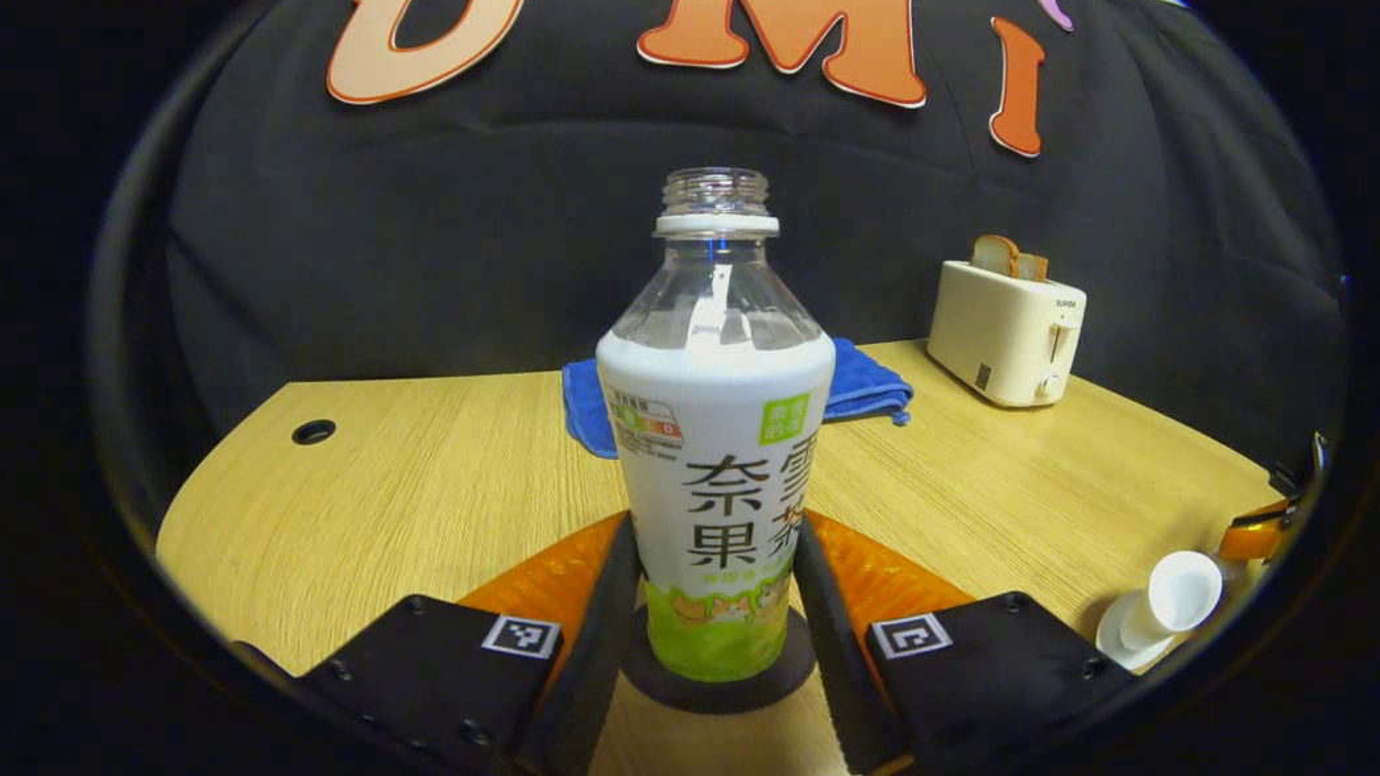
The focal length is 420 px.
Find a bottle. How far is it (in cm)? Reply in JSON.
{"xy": [716, 355], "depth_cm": 7.9}
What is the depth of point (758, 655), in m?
0.117
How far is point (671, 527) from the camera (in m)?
0.095
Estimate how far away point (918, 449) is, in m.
0.333
